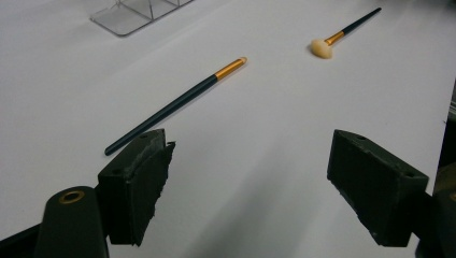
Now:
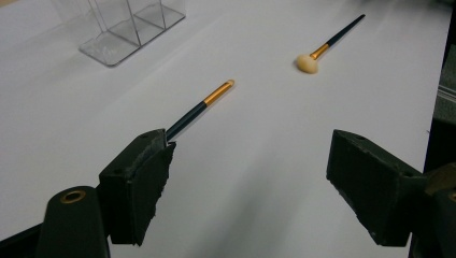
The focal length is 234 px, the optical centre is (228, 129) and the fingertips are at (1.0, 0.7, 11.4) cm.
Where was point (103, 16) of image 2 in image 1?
out of view
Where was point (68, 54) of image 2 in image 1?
[78, 22]
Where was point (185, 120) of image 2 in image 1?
[193, 92]
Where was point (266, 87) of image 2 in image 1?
[279, 67]
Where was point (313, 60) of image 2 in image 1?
[327, 46]
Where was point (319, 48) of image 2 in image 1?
[335, 35]
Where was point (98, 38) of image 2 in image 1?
[111, 9]
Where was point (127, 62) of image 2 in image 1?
[138, 34]
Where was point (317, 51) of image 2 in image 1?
[332, 37]
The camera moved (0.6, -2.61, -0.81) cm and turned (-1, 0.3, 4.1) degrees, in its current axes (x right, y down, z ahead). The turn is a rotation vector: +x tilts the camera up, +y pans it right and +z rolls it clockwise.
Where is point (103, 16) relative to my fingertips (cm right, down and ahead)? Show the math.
In image 1: out of view, so can't triangulate
Estimated depth ~ 21.0 cm
Right of the camera = (x - centre x) * depth / focal length = (103 - 228) * 21.0 / 234 = -11.2 cm
Down from the camera = (y - centre y) * depth / focal length = (16 - 129) * 21.0 / 234 = -10.1 cm
Offset = (right, down, depth) - fingertips = (-11.2, -10.1, 21.0) - (1.0, 0.7, 11.4) = (-12.2, -10.8, 9.6) cm
Between the fingers? no
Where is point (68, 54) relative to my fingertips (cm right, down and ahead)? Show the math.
In image 1: (78, 22)
Lens distortion: small
Corrected for the turn = (78, 22) rotated by (1, -0.3, -4.1) degrees = (68, 28)
Disparity in y = 28 - 54 = -26 px
Pixels from centre = 28 - 129 = -101 px
Depth = (focal length * move down - pixels from centre * move ahead) / disparity = (234 * (-2.61) - (-101) * (-0.81)) / (-26) = (-610.74 - 81.81) / (-26) = -692.55 / (-26) = 26.6 cm
Right of the camera = (x - centre x) * depth / focal length = (68 - 228) * 26.6 / 234 = -18.2 cm
Down from the camera = (y - centre y) * depth / focal length = (54 - 129) * 26.6 / 234 = -8.5 cm
Offset = (right, down, depth) - fingertips = (-18.2, -8.5, 26.6) - (1.0, 0.7, 11.4) = (-19.2, -9.2, 15.2) cm
Between the fingers? no
